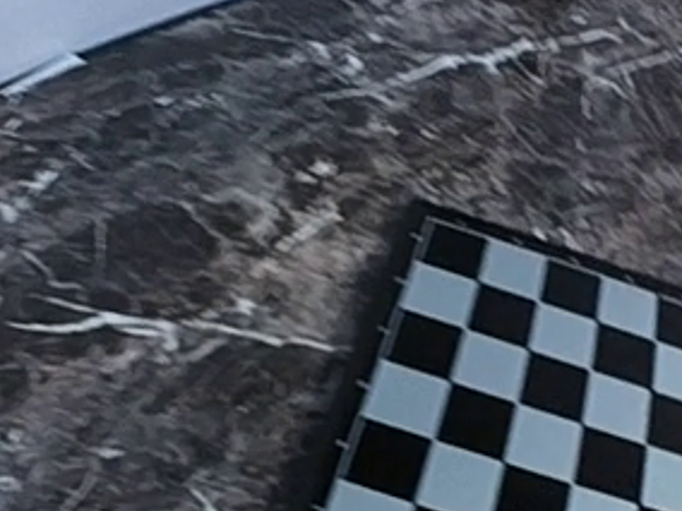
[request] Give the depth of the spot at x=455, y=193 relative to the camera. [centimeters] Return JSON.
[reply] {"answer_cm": 47.0}
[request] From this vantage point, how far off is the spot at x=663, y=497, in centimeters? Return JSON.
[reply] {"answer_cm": 33.3}
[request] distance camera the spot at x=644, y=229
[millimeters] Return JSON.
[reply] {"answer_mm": 471}
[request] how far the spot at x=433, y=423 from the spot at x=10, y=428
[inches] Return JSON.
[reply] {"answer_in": 7.3}
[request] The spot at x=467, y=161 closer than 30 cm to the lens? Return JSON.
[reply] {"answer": false}
